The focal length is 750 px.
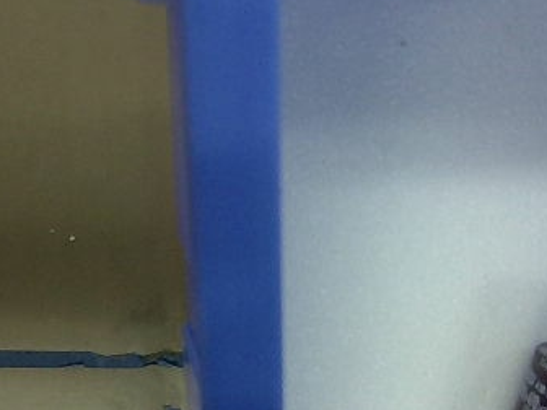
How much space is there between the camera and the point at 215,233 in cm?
10.8

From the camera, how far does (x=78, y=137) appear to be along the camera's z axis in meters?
0.37

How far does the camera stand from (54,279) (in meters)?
0.39

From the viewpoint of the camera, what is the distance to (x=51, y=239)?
385 millimetres

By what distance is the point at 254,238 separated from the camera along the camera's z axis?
0.11 m

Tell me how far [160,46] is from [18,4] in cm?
7.2

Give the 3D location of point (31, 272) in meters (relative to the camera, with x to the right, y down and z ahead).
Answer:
(-0.128, 0.036, 0.388)

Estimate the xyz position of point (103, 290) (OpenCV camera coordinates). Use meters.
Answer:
(-0.090, 0.046, 0.394)

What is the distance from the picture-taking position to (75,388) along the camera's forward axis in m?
0.41

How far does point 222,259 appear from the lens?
109 millimetres

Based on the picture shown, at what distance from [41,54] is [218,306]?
0.29 metres

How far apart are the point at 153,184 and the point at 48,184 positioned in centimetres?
5.5

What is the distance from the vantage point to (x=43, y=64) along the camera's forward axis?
36.4 cm

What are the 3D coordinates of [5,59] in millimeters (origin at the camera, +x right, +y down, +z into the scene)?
(-132, -72, 362)

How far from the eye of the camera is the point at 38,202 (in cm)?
38.0
